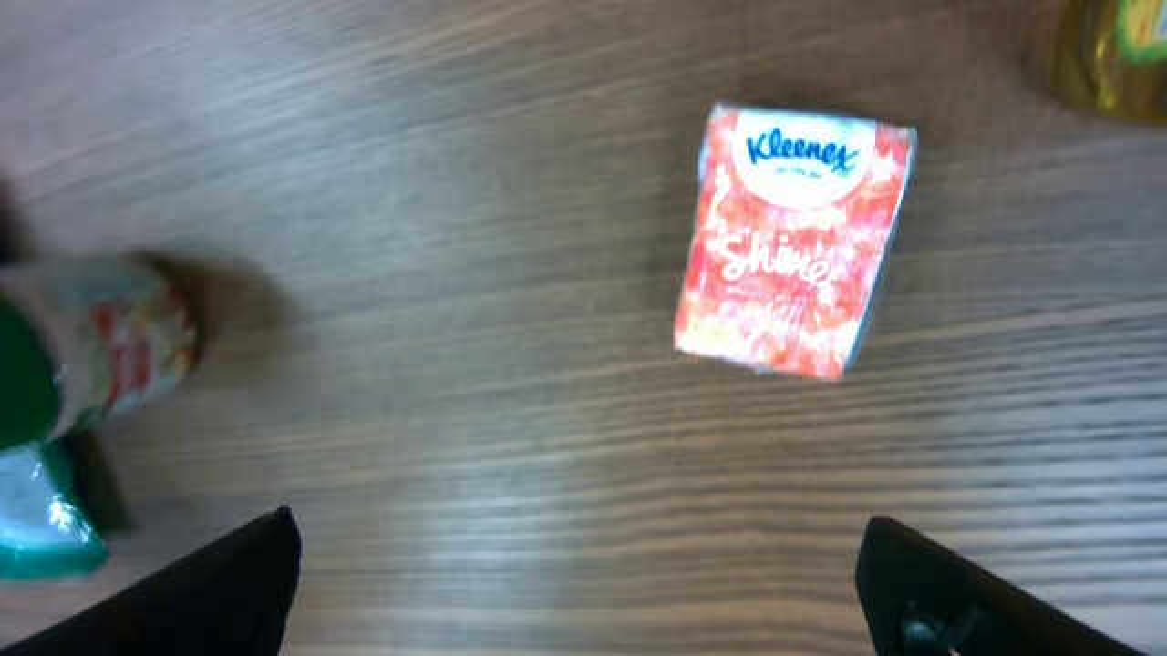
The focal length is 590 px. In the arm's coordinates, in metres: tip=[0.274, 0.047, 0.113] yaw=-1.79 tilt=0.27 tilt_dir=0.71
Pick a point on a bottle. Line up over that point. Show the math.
Bottle: at (99, 330)
Spot straight below the gripper: (655, 336)
Error right in the picture ≈ -0.205 m
Error up in the picture ≈ -0.002 m
Picture right, in the arm's axes = (cos(yaw), sin(yaw)) = (cos(-1.79), sin(-1.79)) = (-0.217, -0.976)
Picture up, in the arm's axes = (-sin(yaw), cos(yaw)) = (0.976, -0.217)
Move = error right * picture right + error up * picture up = -0.205 * (-0.217, -0.976) + (-0.002) * (0.976, -0.217) = (0.043, 0.201) m
Target = tip + move = (0.274, 0.047) + (0.043, 0.201) = (0.317, 0.248) m
Length of the move = sqrt(0.043^2 + 0.201^2) = 0.206 m
Lined up to begin with (within 0.02 m)? 0.206 >= 0.02, so no
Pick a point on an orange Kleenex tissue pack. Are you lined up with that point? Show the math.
Orange Kleenex tissue pack: at (805, 172)
Spot straight below the gripper: (655, 336)
Error right in the picture ≈ 0.041 m
Error up in the picture ≈ 0.058 m
Picture right, in the arm's axes = (cos(yaw), sin(yaw)) = (cos(-1.79), sin(-1.79)) = (-0.217, -0.976)
Picture up, in the arm's axes = (-sin(yaw), cos(yaw)) = (0.976, -0.217)
Move = error right * picture right + error up * picture up = 0.041 * (-0.217, -0.976) + 0.058 * (0.976, -0.217) = (0.048, -0.053) m
Target = tip + move = (0.274, 0.047) + (0.048, -0.053) = (0.322, -0.006) m
Length of the move = sqrt(0.048^2 + (-0.053)^2) = 0.072 m
Lined up (within 0.02 m)? 0.072 >= 0.02, so no
